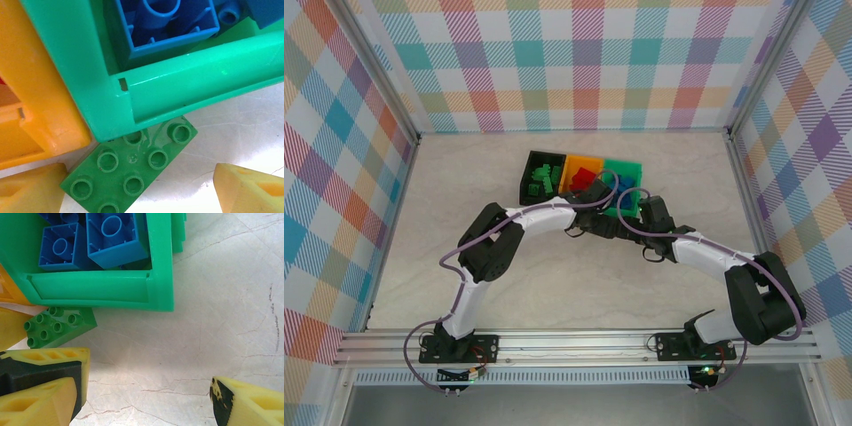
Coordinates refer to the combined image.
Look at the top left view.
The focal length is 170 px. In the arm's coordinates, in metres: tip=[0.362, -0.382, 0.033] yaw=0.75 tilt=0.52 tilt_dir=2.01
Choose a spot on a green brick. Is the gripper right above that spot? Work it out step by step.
Green brick: at (128, 171)
Where the gripper would land: (140, 173)
Error right in the picture: about -0.007 m
Error up in the picture: about 0.005 m
Picture right, in the arm's axes = (cos(yaw), sin(yaw)) = (cos(0.75), sin(0.75)) = (0.732, 0.682)
Picture up, in the arm's axes = (-sin(yaw), cos(yaw)) = (-0.682, 0.732)
Move = error right * picture right + error up * picture up = -0.007 * (0.732, 0.682) + 0.005 * (-0.682, 0.732) = (-0.009, -0.001) m
Goal = tip + move = (0.362, -0.382) + (-0.009, -0.001) = (0.353, -0.383) m
Length of the move = sqrt((-0.009)^2 + (-0.001)^2) = 0.009 m
Lined up (within 0.02 m)? 0.009 < 0.02, so yes
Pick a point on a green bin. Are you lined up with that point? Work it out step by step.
Green bin: at (190, 71)
Where the gripper would land: (140, 173)
Error right in the picture: about 0.011 m
Error up in the picture: about 0.046 m
Picture right, in the arm's axes = (cos(yaw), sin(yaw)) = (cos(0.75), sin(0.75)) = (0.732, 0.682)
Picture up, in the arm's axes = (-sin(yaw), cos(yaw)) = (-0.682, 0.732)
Move = error right * picture right + error up * picture up = 0.011 * (0.732, 0.682) + 0.046 * (-0.682, 0.732) = (-0.023, 0.041) m
Goal = tip + move = (0.362, -0.382) + (-0.023, 0.041) = (0.339, -0.341) m
Length of the move = sqrt((-0.023)^2 + 0.041^2) = 0.047 m
Lined up (within 0.02 m)? 0.047 >= 0.02, so no
